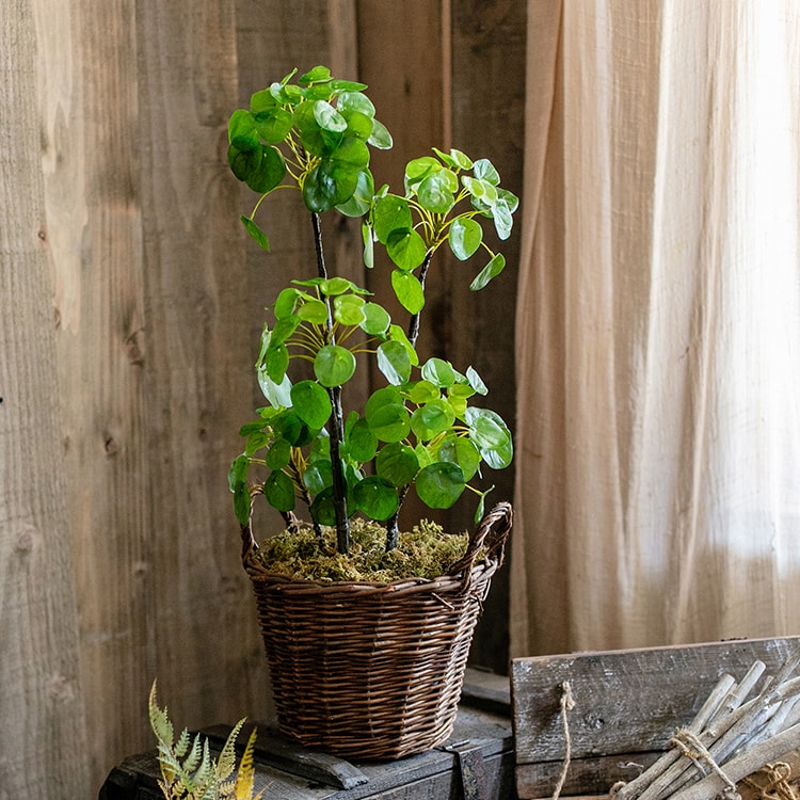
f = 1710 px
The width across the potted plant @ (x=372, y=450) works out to 0.9 feet.
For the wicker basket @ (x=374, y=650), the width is 1.0 feet.
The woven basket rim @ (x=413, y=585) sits 6.1 feet from the camera.
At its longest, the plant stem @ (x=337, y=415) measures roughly 1.3 feet.
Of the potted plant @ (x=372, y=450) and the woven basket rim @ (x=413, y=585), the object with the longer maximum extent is the potted plant.
